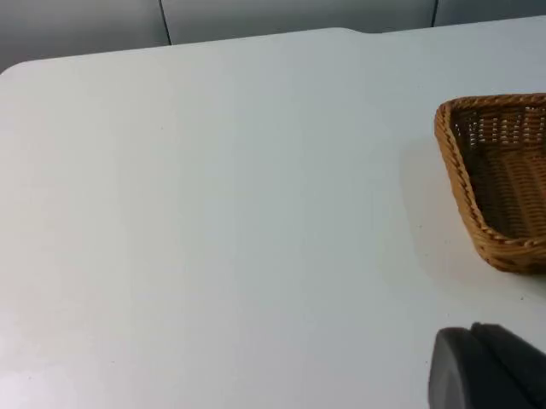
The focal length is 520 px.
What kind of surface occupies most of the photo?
It is a plain, smooth white tabletop.
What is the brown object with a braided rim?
A wicker basket.
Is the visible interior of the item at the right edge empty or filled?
It appears empty.
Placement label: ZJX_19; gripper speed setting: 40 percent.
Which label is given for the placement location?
ZJX_19
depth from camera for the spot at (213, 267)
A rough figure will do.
~49 cm
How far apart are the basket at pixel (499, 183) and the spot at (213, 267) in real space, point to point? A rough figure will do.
~29 cm
